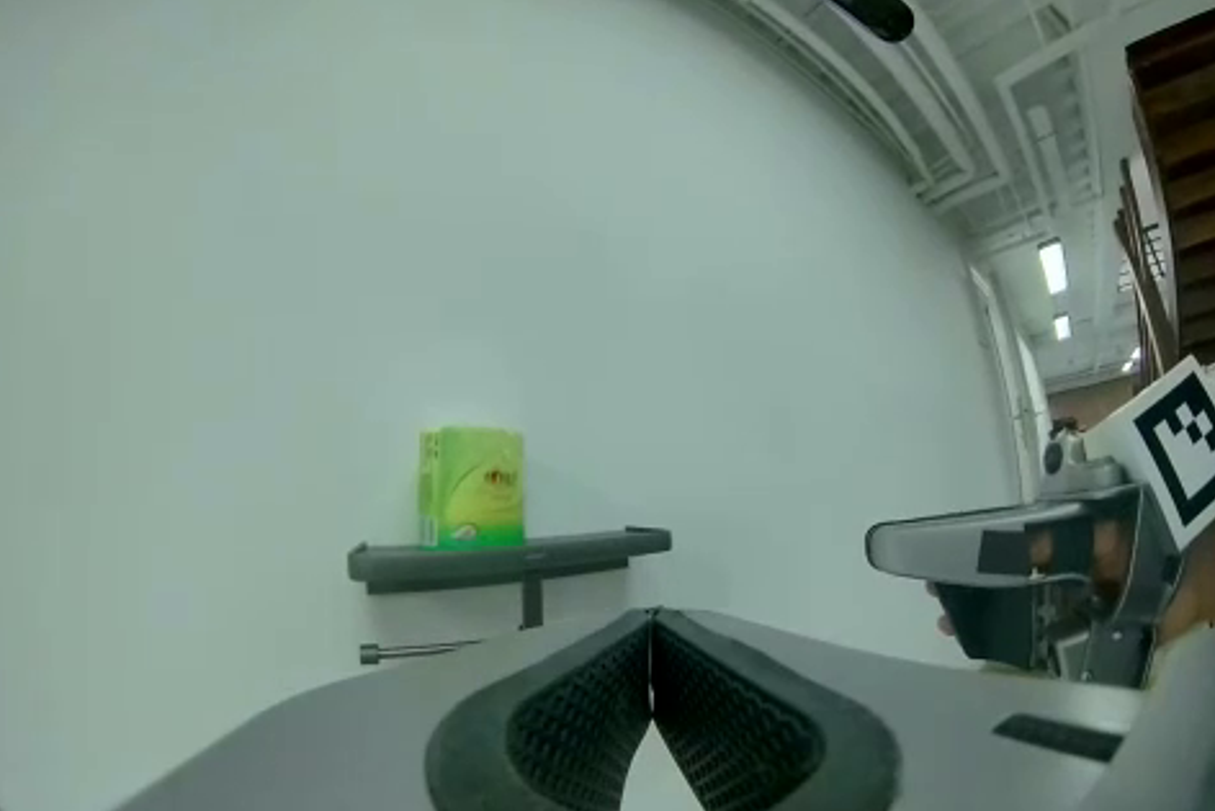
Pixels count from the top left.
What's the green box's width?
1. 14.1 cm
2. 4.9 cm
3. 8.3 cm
3. 8.3 cm
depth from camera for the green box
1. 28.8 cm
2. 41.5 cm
1. 28.8 cm
